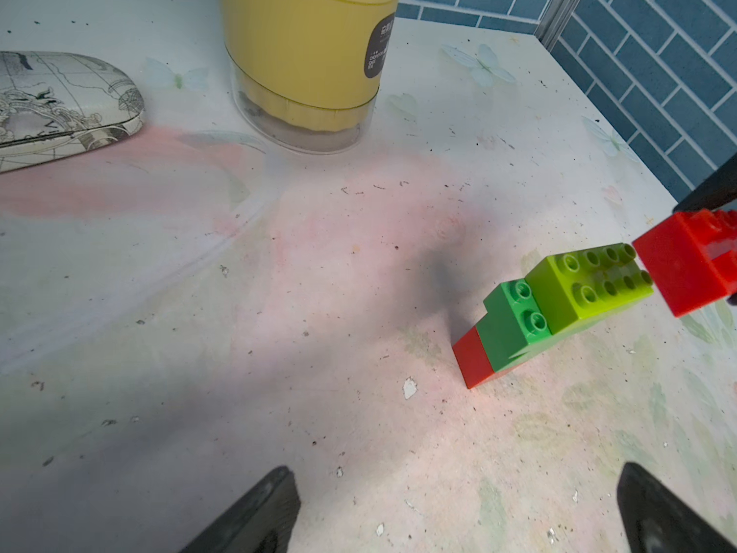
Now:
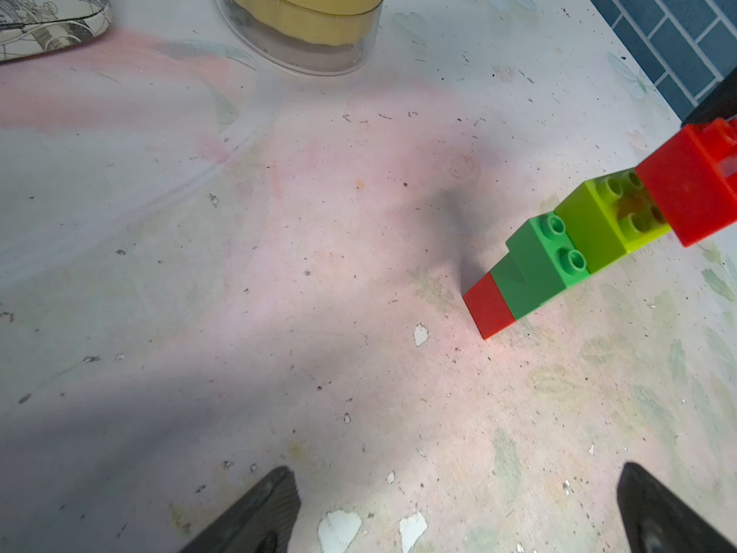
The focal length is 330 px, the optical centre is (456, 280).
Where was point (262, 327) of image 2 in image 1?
[263, 386]
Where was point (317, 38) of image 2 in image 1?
[320, 127]
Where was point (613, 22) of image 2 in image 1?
[586, 89]
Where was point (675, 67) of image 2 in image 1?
[645, 126]
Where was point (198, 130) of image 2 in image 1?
[213, 208]
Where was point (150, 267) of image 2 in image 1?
[166, 334]
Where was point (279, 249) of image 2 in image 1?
[280, 313]
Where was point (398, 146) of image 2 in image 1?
[390, 212]
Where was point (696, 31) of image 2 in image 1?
[661, 96]
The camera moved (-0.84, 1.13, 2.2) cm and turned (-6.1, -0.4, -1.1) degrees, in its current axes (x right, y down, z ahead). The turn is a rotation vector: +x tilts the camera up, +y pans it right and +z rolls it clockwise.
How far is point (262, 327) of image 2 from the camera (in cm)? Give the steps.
Match in image 1: (263, 386)
Lens distortion: small, but non-square pixels can throw off triangulation
Depth by eye ≈ 16.9 cm
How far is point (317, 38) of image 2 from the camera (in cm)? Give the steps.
Match in image 1: (320, 127)
Lens distortion: small, but non-square pixels can throw off triangulation
Depth by eye ≈ 21.4 cm
